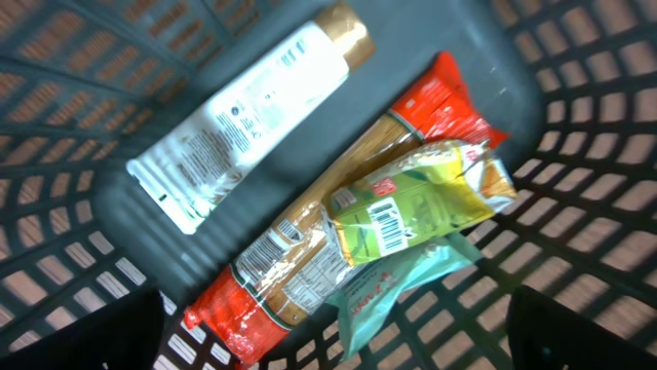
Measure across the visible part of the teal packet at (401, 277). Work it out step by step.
Actual span ≈ 12.2 cm
Endpoints: (339, 325), (459, 233)
Span in the image = √((459 − 339)² + (325 − 233)²) = 151 px
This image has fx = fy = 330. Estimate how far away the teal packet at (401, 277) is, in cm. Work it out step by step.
Depth = focal length × actual span / span in the image = 330 × 12.2 / 151 = 26.7 cm
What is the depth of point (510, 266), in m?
0.221
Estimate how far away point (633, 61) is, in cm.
20.6
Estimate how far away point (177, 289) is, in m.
0.297
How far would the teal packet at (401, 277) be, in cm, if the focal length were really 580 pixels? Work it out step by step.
Depth = focal length × actual span / span in the image = 580 × 12.2 / 151 = 46.9 cm
